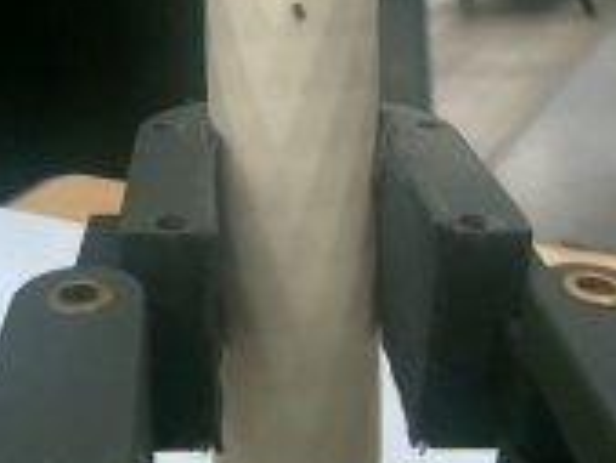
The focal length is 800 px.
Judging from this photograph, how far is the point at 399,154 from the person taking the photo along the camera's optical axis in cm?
9.2

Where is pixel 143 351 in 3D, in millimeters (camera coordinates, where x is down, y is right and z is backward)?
(10, -13, -63)

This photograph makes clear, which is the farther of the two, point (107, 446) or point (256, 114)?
point (256, 114)

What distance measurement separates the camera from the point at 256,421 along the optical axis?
0.302 feet

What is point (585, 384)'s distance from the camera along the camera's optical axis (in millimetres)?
66

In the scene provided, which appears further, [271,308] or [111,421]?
[271,308]

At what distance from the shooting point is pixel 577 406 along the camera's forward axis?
66 millimetres

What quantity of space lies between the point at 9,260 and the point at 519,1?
351.5 cm

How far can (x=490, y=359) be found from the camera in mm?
83

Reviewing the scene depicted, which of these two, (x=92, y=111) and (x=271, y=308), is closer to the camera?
(x=271, y=308)

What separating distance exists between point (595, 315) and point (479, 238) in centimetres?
1.2

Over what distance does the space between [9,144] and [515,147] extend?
145.3cm

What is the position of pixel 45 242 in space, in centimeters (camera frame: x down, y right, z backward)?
(0.8, -18.9, -55.6)

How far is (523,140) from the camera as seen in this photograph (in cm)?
231.7

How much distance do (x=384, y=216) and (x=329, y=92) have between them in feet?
0.054

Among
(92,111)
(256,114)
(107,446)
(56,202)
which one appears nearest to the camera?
(107,446)

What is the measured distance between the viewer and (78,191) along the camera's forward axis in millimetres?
662

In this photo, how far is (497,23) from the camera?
343.8cm

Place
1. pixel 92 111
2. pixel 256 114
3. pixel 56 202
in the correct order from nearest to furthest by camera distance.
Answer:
pixel 256 114
pixel 56 202
pixel 92 111

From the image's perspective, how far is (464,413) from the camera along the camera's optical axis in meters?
0.085

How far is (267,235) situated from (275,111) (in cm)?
1.4

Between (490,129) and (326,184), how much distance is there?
2.406 m

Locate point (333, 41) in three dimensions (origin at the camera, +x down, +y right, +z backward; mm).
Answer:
(-21, 3, -87)
